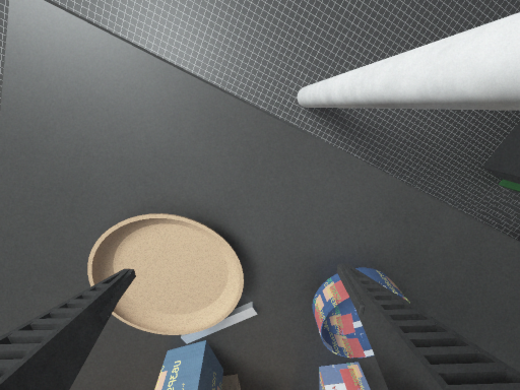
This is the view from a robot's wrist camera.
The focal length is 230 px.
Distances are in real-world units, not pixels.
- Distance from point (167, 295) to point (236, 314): 83 millimetres
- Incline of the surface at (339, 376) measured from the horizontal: 90 deg
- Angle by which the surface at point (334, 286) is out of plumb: 1 deg
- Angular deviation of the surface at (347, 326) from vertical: 90 deg
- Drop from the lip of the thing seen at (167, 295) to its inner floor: 13 millimetres
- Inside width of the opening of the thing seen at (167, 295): 149 millimetres
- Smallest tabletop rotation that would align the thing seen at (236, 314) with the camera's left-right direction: 27 deg
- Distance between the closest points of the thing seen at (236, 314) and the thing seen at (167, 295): 9 millimetres
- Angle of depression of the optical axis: 68 deg
